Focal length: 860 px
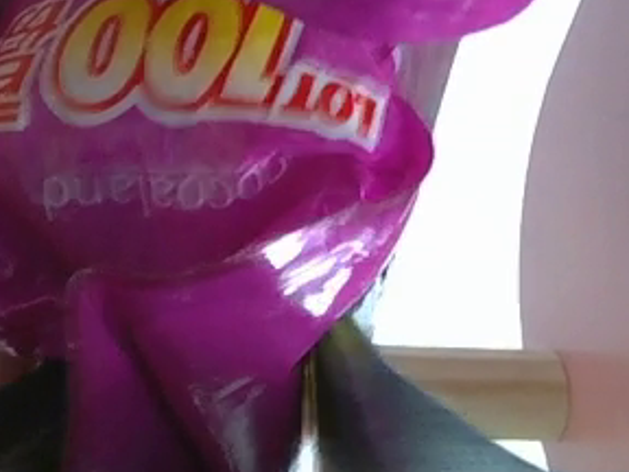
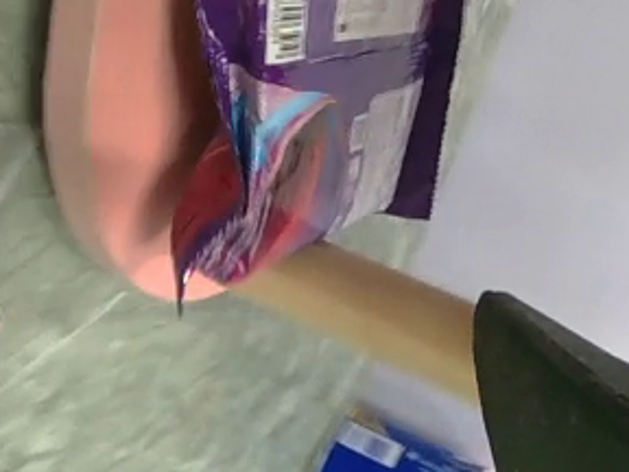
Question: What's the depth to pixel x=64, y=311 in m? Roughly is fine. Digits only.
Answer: 0.28

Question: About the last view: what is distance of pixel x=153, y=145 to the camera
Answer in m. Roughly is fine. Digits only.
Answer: 0.24

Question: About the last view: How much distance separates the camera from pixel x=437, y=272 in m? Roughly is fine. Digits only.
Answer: 0.66

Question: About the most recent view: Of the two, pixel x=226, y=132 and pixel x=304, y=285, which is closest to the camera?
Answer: pixel x=226, y=132

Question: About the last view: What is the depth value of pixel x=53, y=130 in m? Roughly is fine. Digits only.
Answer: 0.22

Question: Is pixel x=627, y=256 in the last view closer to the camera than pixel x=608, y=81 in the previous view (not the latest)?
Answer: No.

